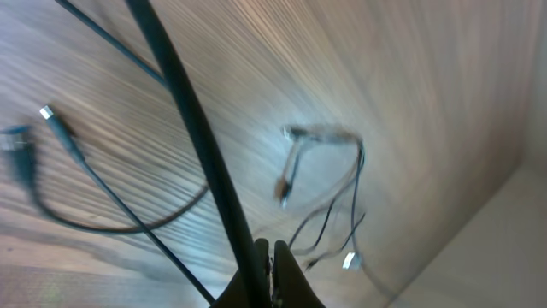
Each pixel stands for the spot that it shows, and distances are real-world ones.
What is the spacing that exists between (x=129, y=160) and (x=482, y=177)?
0.90 meters

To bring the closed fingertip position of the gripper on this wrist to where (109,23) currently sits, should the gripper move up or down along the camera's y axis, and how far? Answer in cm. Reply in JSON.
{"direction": "up", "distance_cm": 11.7}

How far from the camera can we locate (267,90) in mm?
260

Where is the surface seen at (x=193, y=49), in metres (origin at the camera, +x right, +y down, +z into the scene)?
(-0.061, -0.079, 0.208)

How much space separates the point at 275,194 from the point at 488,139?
586mm

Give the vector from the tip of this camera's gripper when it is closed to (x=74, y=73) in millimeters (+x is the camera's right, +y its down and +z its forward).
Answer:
(-128, -86, 83)

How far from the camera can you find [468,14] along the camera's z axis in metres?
0.36

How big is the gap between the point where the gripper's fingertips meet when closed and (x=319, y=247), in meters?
0.41

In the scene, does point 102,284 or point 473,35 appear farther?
point 473,35

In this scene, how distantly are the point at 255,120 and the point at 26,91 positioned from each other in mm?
169

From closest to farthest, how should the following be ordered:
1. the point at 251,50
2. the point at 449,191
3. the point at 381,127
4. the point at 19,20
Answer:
the point at 19,20
the point at 251,50
the point at 381,127
the point at 449,191

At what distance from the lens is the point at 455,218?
0.85 m

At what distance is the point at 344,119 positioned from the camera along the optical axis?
33.9cm

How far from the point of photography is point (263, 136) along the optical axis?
0.940ft

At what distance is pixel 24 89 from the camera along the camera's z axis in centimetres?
16.9

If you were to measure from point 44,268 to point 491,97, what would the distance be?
720 millimetres

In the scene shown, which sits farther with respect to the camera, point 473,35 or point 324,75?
point 473,35

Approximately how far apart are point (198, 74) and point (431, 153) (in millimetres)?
466

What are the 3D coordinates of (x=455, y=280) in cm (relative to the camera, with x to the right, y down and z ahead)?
(61.8, 42.7, 93.3)

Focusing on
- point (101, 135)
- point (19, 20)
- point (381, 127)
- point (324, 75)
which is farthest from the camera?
point (381, 127)

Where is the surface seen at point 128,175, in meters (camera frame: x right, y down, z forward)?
(-0.123, 0.018, 0.233)

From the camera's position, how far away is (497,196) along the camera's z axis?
0.96 metres

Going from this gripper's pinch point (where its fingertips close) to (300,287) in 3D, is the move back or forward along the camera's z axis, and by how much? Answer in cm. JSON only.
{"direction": "back", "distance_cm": 3.3}

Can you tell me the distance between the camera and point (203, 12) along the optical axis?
19.9cm

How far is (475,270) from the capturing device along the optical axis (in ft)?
2.99

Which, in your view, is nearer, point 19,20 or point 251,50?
point 19,20

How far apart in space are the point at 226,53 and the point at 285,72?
6.1 cm
